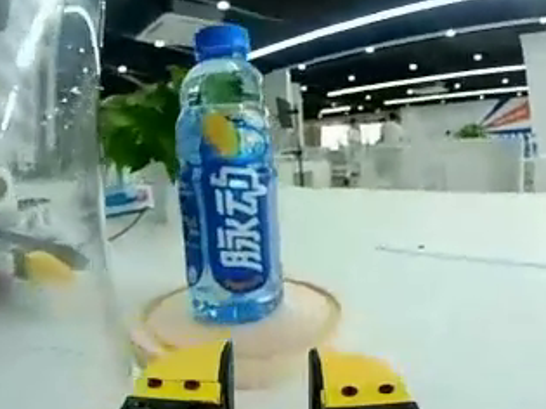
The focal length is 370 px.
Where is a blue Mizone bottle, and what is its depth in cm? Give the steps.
Location: (229, 184)
Opposite edges: (179, 177), (275, 171)
Size in pixels = sqrt((275 - 179)^2 + (177 - 171)^2) = 96 px
Real size: about 6.5 cm
Depth = focal length * real size / size in pixels = 370 * 6.5 / 96 = 25.1 cm
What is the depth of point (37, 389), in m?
0.15
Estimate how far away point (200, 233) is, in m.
0.24
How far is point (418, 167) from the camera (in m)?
1.19
